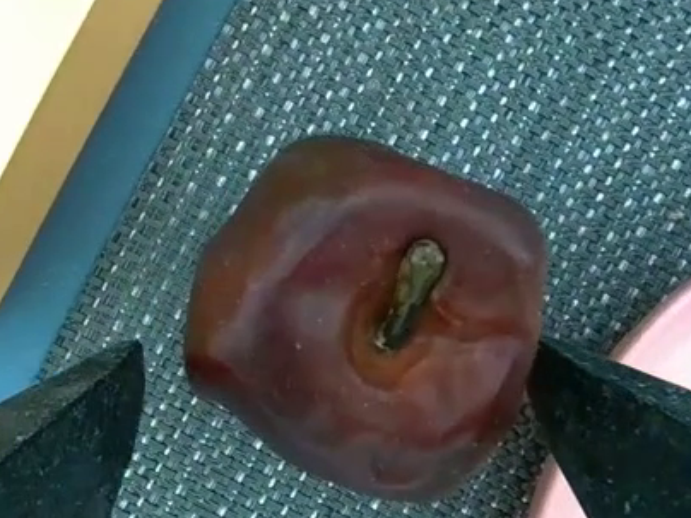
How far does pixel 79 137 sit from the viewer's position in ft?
0.415

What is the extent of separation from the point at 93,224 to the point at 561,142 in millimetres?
130

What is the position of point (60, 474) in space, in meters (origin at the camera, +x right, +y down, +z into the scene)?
(-0.040, 0.030, 0.073)

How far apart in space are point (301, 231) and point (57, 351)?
99 millimetres

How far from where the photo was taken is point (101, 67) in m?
0.118

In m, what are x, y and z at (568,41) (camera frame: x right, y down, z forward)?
(0.061, -0.060, 0.160)

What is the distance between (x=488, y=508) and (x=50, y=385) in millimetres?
122

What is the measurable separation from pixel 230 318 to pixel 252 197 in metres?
0.022

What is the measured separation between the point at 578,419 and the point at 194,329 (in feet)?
0.210

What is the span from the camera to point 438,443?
84 mm

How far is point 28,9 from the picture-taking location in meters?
0.143

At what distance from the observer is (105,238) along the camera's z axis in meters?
0.145

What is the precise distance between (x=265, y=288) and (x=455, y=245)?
29mm

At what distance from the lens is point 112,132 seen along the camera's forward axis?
0.146 m

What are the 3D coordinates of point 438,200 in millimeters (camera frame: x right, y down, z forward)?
(13, -9, 84)

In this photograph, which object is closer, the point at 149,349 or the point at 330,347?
the point at 330,347

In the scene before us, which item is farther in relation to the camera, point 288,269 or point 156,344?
point 156,344

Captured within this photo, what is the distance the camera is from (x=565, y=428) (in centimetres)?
9.7

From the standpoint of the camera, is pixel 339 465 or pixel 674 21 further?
pixel 674 21

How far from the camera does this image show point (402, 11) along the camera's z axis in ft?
0.509

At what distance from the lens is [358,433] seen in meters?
0.082
